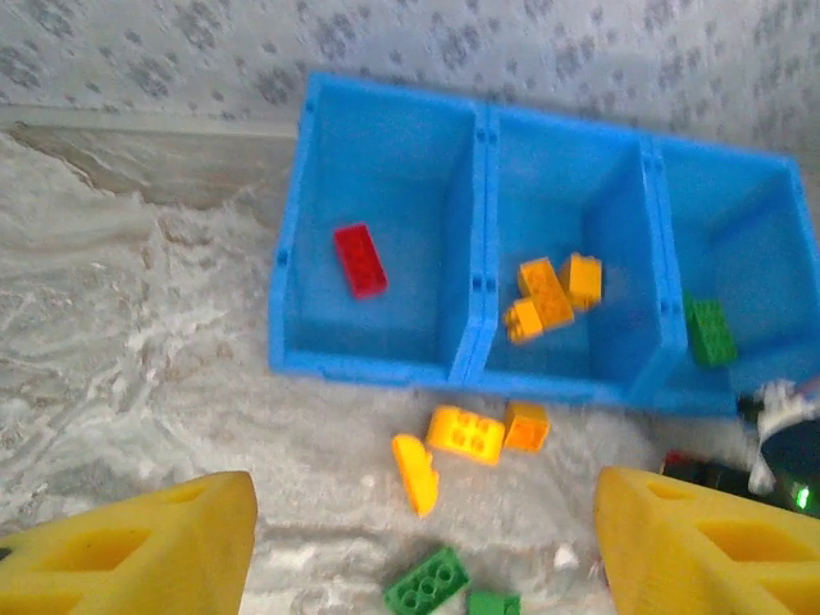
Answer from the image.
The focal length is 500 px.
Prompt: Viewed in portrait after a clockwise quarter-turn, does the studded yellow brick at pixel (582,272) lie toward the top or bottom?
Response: bottom

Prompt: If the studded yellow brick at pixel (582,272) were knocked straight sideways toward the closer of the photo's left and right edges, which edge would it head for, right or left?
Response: right

